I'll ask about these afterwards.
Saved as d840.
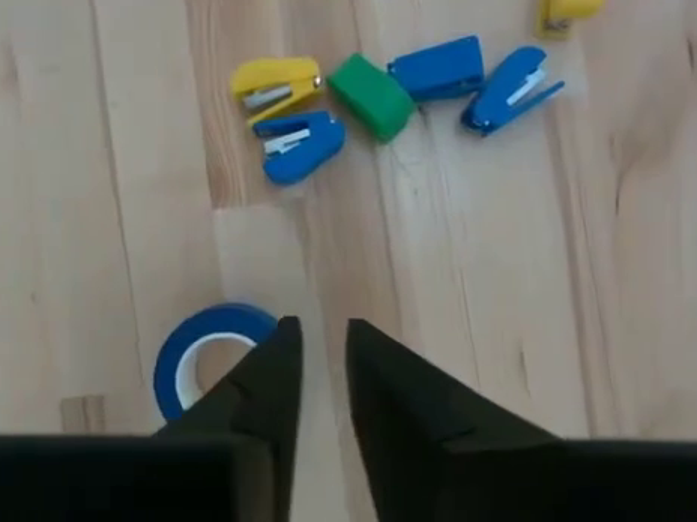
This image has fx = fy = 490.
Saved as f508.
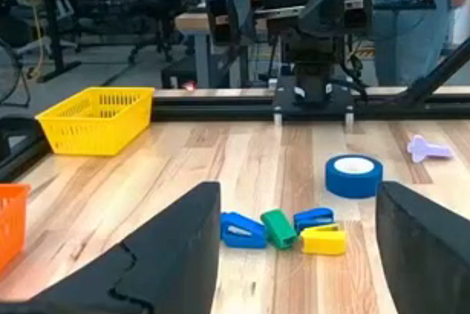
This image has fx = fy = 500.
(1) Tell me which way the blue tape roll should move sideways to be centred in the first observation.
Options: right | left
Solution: right
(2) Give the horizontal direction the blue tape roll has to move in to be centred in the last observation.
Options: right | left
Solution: left
